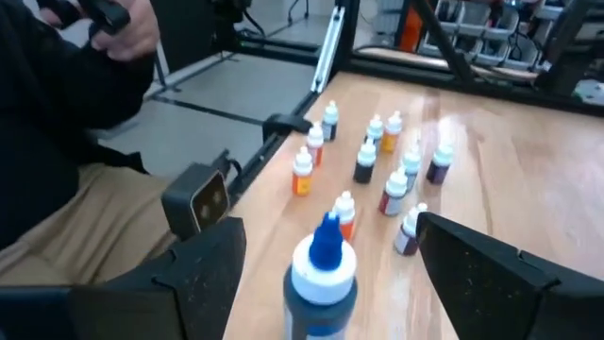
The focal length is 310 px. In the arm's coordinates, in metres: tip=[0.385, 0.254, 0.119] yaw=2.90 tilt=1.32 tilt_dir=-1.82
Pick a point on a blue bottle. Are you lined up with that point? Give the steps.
Blue bottle: at (319, 298)
Spot straight below the gripper: (330, 252)
Offset right in the image ≈ -0.003 m
Offset up in the image ≈ -0.005 m
Image right, in the arm's axes = (cos(yaw), sin(yaw)) = (cos(2.90), sin(2.90)) = (-0.971, 0.239)
Image up, in the arm's axes = (-sin(yaw), cos(yaw)) = (-0.239, -0.971)
Move = offset right × image right + offset up × image up = -0.003 × (-0.971, 0.239) + (-0.005) × (-0.239, -0.971) = (0.004, 0.004) m
Goal = tip + move = (0.385, 0.254) + (0.004, 0.004) = (0.389, 0.258) m
Distance to move = √(0.004² + 0.004²) = 0.006 m
Lined up (within 0.02 m)? 0.006 < 0.02, so yes
